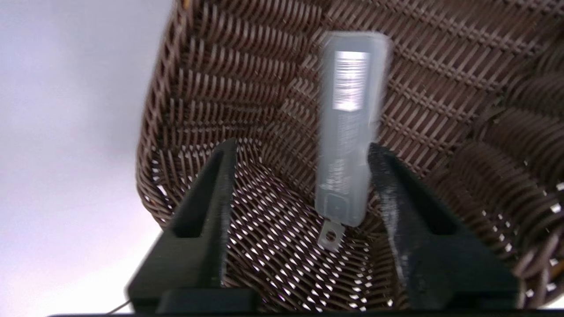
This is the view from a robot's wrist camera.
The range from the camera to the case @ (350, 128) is 18.5 cm.
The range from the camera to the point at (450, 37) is 16.4 cm.
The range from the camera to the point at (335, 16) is 19.9 cm.
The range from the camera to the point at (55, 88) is 14.1 cm.
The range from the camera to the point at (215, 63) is 17.5 cm.
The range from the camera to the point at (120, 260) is 28.0 cm.
